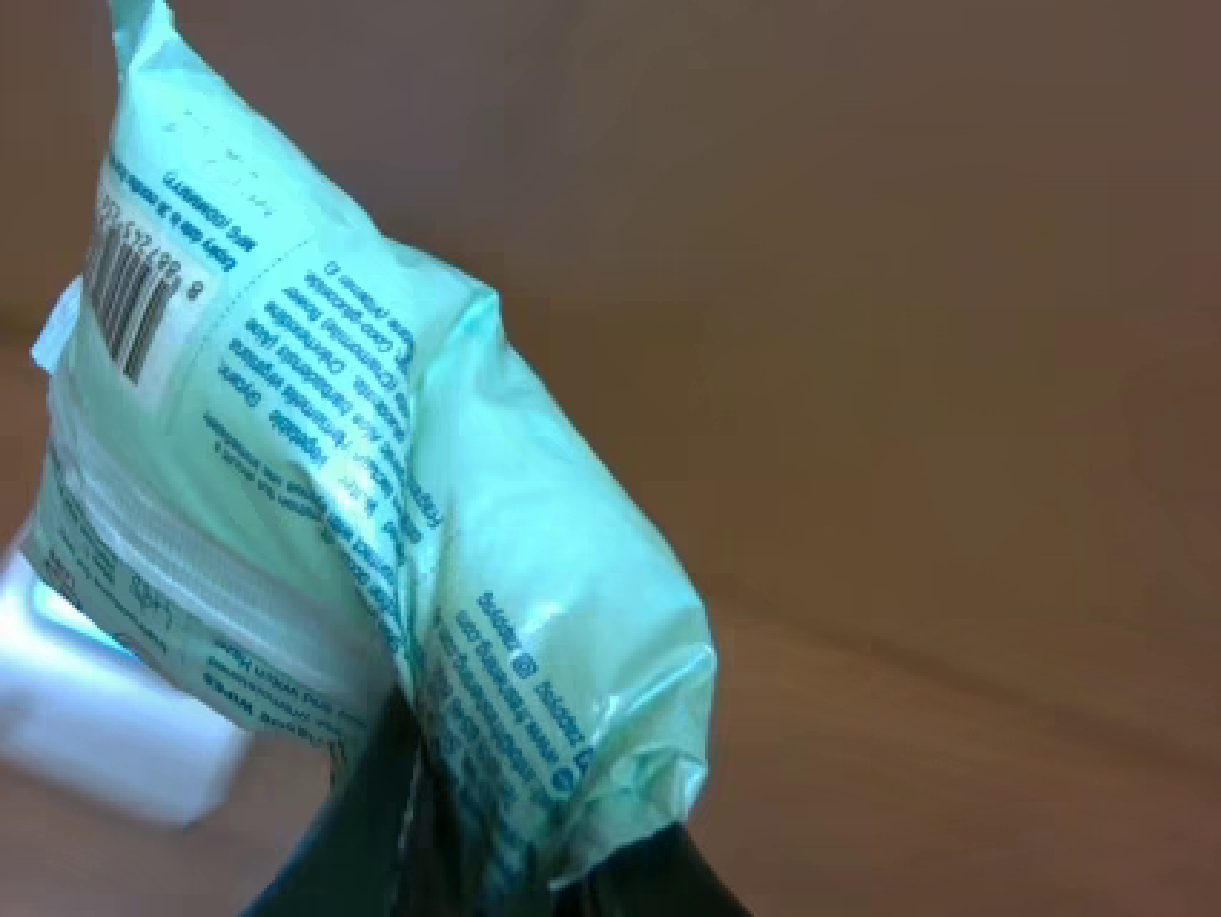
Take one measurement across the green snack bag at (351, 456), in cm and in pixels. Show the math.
Real size ≈ 6.0 cm
Endpoints: (162, 670), (495, 295)
Size in the image = sqrt((495 - 162)^2 + (670 - 295)^2) = 502 px
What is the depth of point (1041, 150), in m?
0.271
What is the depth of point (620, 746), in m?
0.074
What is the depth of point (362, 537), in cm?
8.7
